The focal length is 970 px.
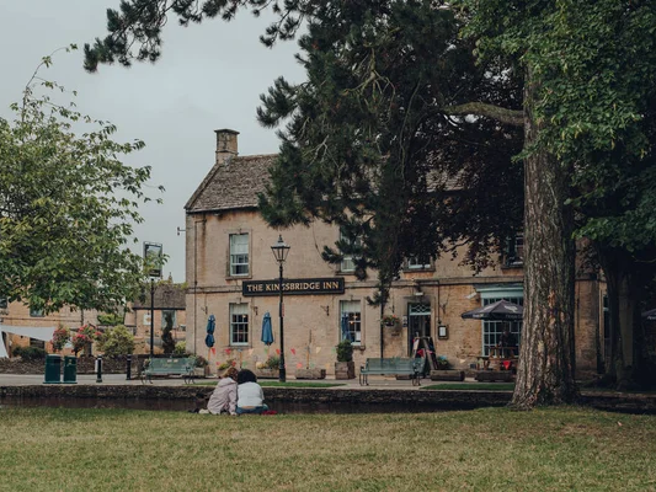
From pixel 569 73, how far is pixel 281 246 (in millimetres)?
19266

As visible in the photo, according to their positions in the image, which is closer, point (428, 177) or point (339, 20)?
point (339, 20)

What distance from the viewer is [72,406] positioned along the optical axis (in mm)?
23956

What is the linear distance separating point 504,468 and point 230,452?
3.40 meters

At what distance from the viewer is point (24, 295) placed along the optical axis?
60.5ft

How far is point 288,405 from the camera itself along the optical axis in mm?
24615

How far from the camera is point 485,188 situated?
79.7 feet

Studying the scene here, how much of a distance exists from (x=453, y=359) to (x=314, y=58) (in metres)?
18.2

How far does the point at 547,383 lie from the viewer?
16954 mm

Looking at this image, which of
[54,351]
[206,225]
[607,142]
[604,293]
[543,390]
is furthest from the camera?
[54,351]

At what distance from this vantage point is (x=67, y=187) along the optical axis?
19438 millimetres

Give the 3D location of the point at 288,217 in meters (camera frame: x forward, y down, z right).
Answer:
(18.80, -0.56, -0.77)

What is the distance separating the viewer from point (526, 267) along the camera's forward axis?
686 inches

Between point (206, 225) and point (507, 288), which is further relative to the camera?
point (206, 225)

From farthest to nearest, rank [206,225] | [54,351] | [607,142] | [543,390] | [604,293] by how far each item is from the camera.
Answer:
[54,351]
[206,225]
[604,293]
[543,390]
[607,142]

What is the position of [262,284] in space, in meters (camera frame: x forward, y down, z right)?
(38.07, 1.53, -2.57)

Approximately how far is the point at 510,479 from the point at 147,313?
64.8m

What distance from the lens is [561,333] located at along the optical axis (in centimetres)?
1710

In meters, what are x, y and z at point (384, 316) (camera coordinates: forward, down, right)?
(35.25, 2.58, 2.06)

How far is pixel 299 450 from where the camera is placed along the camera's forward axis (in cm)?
1187

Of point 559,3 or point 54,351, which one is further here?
point 54,351

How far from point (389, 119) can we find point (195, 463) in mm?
10125

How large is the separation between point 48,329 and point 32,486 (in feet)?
140
